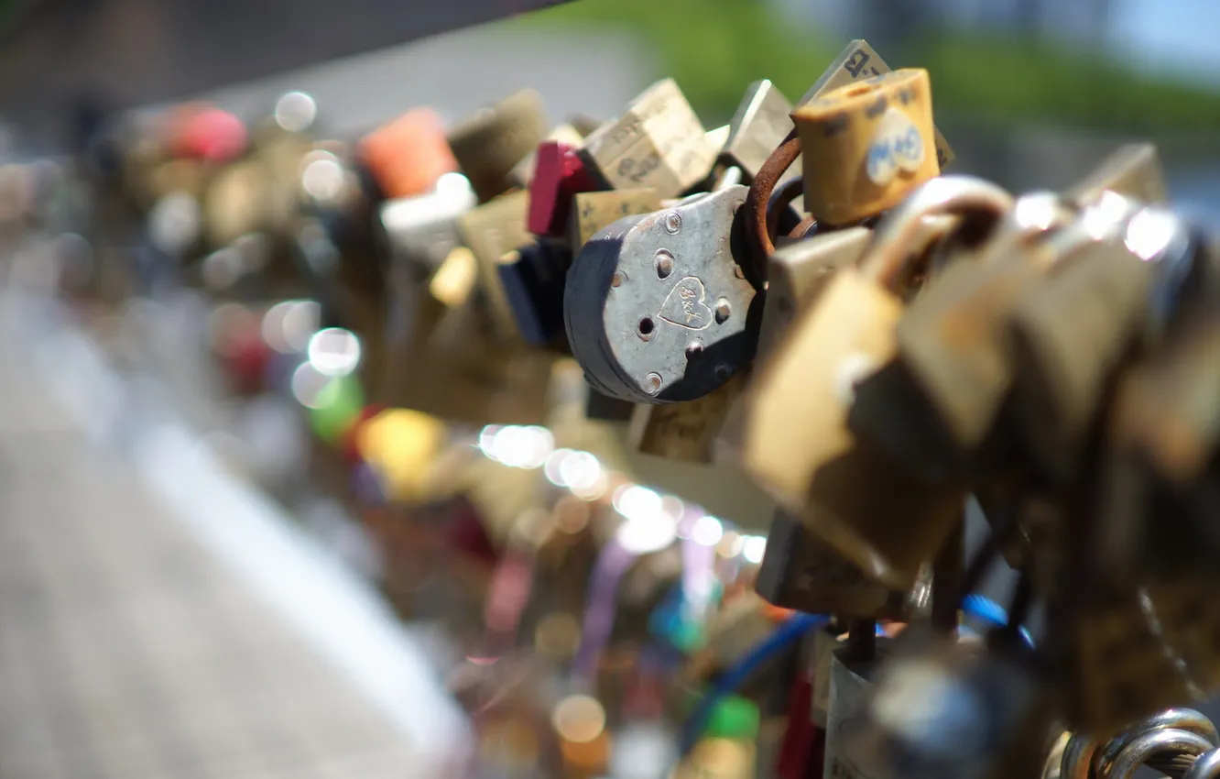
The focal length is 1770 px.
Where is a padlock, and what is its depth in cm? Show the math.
Location: (825, 392)
Endpoints: (833, 543), (916, 191)
Size in pixels = √((916 - 833)² + (543 - 191)²) = 362 px
True size ≈ 6.8 cm
Distance from the camera = focal length · true size / size in pixels = 1770 · 6.8 / 362 = 33.2 cm
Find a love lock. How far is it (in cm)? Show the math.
Location: (664, 303)
Endpoints: (613, 396), (724, 188)
Size in pixels = √((724 - 613)² + (396 - 188)²) = 236 px
True size ≈ 5.4 cm
Distance from the camera = focal length · true size / size in pixels = 1770 · 5.4 / 236 = 40.5 cm
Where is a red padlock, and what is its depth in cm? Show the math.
Location: (555, 188)
Endpoints: (544, 235), (565, 143)
Size in pixels = √((565 - 544)² + (235 - 143)²) = 94 px
True size ≈ 2.4 cm
Distance from the camera = focal length · true size / size in pixels = 1770 · 2.4 / 94 = 45.2 cm
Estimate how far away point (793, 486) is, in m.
0.332
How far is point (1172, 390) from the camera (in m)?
0.303
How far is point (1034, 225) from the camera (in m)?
0.335
